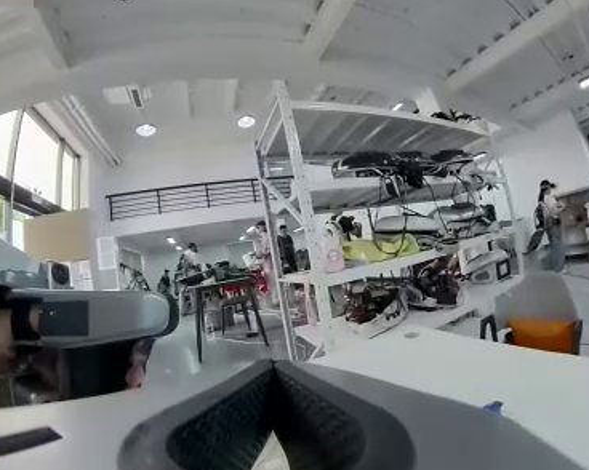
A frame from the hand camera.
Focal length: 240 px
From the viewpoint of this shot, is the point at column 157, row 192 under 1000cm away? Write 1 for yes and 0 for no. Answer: 1
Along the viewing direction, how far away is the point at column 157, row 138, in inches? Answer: Around 250.5in.
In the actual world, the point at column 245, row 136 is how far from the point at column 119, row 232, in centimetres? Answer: Around 493.1cm.
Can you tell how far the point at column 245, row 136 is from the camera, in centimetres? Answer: Around 744.3cm.
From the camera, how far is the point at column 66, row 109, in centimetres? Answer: Around 348.6cm.
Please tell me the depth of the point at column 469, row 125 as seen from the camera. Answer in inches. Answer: Around 65.5in.
